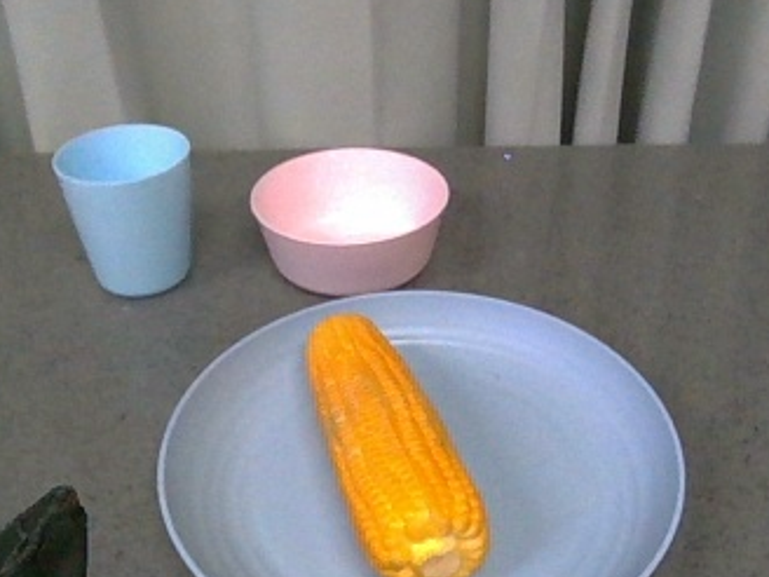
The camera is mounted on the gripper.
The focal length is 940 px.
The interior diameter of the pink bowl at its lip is 10.8 cm.
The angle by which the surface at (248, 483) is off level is 15 deg.
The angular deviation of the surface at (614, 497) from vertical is 69 deg.
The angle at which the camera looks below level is 33 deg.
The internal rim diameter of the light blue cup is 6.8 cm.
